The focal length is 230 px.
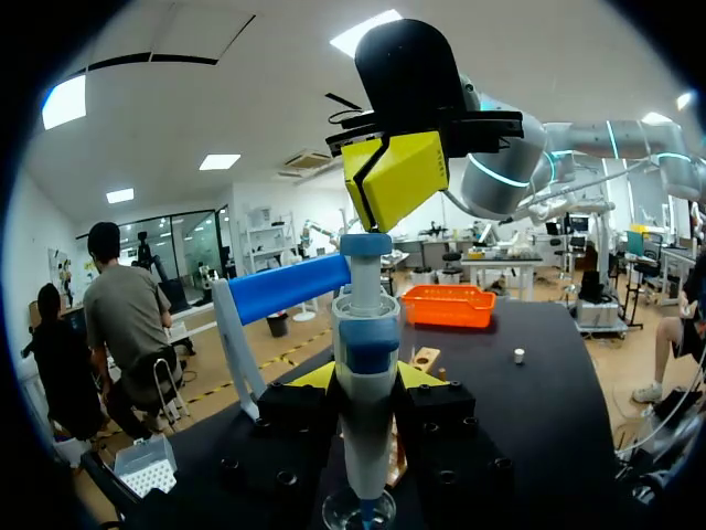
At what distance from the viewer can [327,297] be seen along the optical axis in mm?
4122

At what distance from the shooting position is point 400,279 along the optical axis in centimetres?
464.9

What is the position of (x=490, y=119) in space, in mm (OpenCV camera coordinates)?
(80, -100, 109)

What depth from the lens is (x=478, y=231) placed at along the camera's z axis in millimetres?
3874

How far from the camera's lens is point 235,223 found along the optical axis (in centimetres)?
429.6

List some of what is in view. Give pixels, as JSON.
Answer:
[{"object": "plunger", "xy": [365, 245]}]

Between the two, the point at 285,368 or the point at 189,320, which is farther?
the point at 189,320

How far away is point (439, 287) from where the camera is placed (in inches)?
31.79

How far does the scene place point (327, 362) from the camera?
0.557m

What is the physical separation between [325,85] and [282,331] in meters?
2.755

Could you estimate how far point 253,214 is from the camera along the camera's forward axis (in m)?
4.372

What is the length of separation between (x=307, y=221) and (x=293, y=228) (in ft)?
7.474

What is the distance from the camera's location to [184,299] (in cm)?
146.2

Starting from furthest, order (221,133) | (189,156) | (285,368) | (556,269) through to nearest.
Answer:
1. (556,269)
2. (189,156)
3. (221,133)
4. (285,368)

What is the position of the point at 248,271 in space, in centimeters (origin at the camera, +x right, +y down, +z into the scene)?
(-242.8, -11.1, 451.5)

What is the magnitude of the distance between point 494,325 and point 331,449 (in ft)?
1.849

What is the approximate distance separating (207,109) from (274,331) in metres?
2.630

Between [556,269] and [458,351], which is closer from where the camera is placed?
[458,351]
